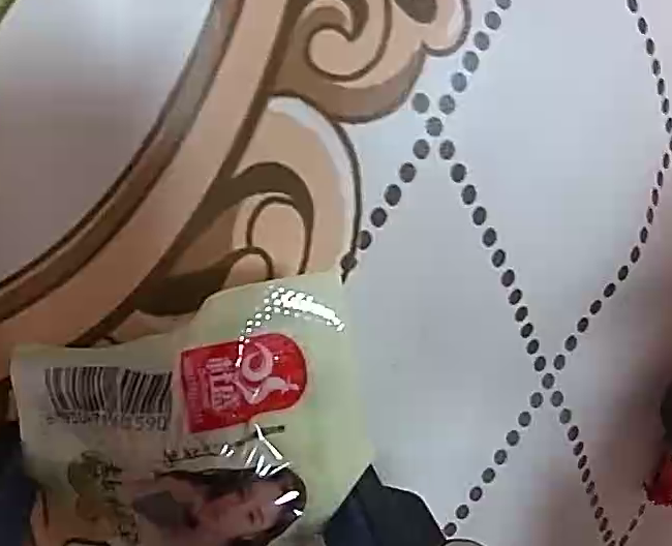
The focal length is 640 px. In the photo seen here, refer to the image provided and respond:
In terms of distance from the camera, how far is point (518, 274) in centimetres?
14.1

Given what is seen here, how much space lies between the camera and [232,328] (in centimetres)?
8.9

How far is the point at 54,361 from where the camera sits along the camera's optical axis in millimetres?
85

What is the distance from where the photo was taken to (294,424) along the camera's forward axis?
9.3cm

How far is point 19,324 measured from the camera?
0.316 ft

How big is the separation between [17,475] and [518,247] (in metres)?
0.11

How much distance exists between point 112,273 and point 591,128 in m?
0.12

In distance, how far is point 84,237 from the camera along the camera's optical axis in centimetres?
9.9

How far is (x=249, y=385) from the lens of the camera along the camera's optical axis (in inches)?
3.55

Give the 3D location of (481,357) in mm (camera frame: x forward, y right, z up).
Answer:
(139, 33, -18)

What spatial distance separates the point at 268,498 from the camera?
0.09m

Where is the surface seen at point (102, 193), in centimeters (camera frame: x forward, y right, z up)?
(10.0, -3.8, 1.3)

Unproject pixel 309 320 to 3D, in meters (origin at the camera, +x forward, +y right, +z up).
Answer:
(0.094, -0.004, -0.007)

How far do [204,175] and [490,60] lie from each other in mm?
69

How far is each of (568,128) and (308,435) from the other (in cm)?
9.7

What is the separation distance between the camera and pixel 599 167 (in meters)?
0.15
